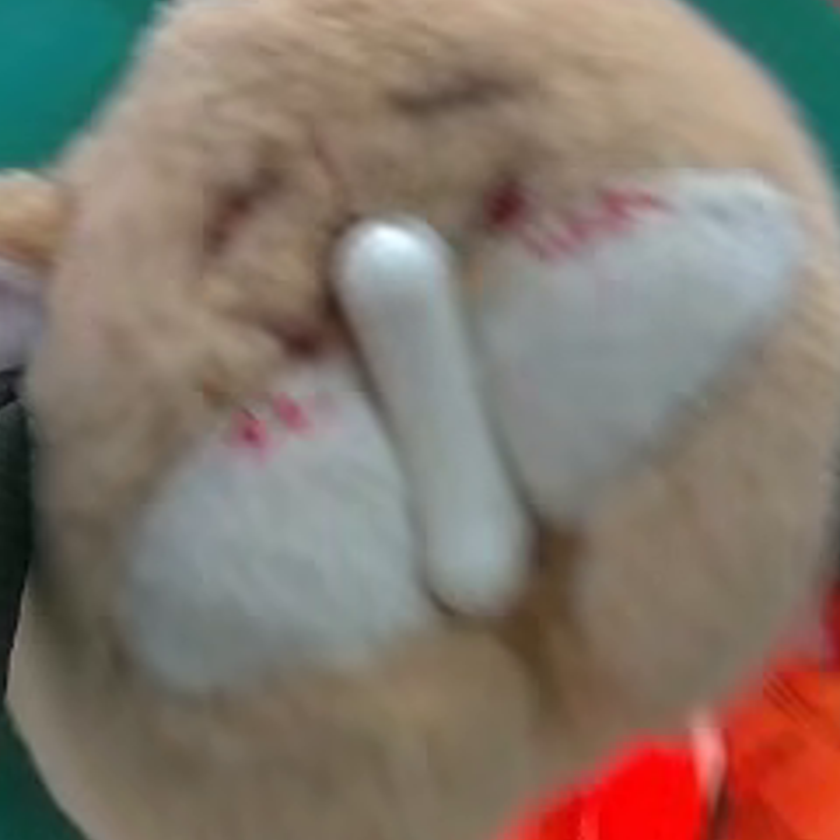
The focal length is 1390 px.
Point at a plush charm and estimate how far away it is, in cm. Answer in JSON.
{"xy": [428, 509], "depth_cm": 9.1}
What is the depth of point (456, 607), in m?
0.093
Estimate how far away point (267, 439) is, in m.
0.089
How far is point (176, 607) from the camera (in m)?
0.090
